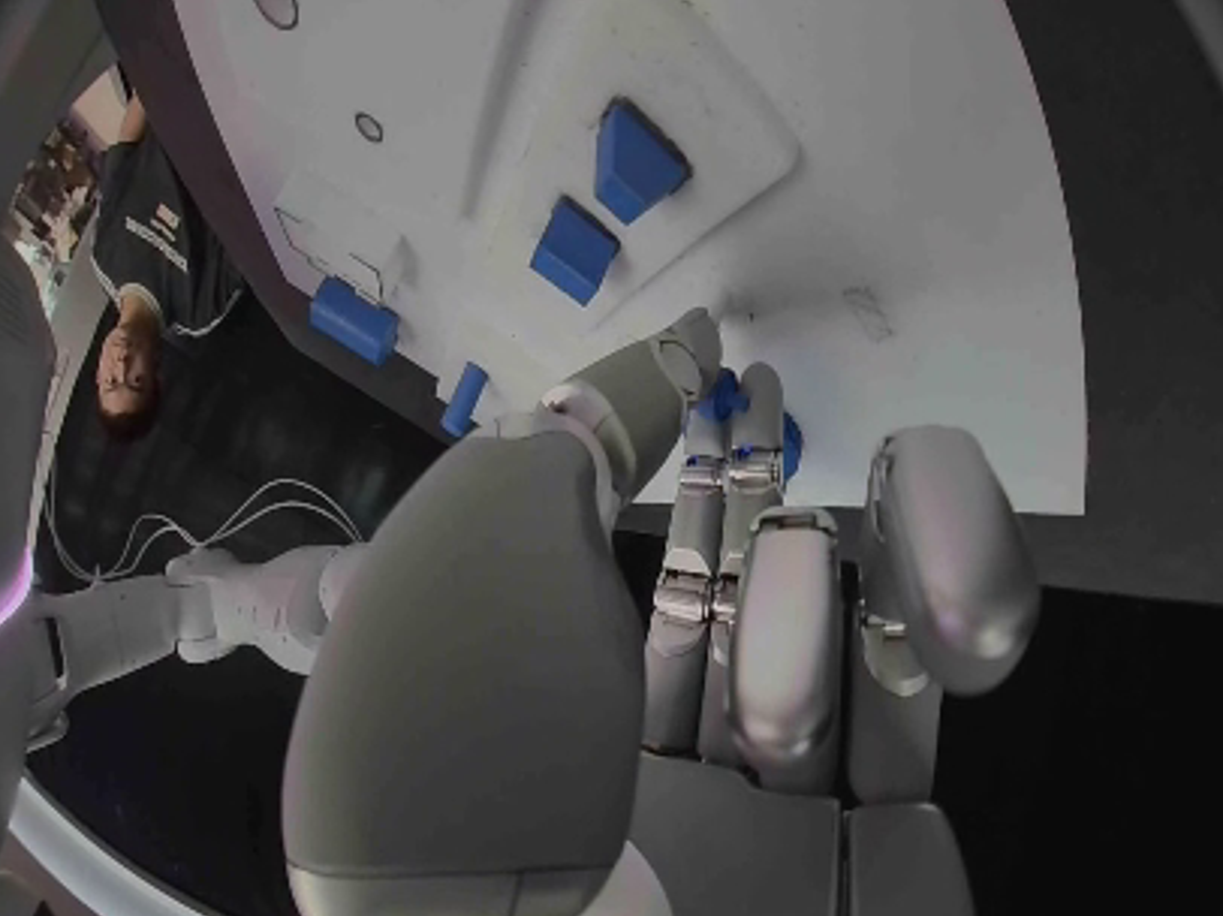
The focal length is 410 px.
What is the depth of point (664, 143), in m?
0.08
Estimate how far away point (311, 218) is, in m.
0.15
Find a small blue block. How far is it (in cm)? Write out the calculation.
Location: (576, 251)
Endpoints: (558, 285), (592, 218)
Apparent span = √((592 − 558)² + (285 − 218)²) = 75 px
Physical span ≈ 2.1 cm
Distance from the camera = focal length × physical span / apparent span = 410 × 2.1 / 75 = 11.5 cm
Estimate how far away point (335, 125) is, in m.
0.10
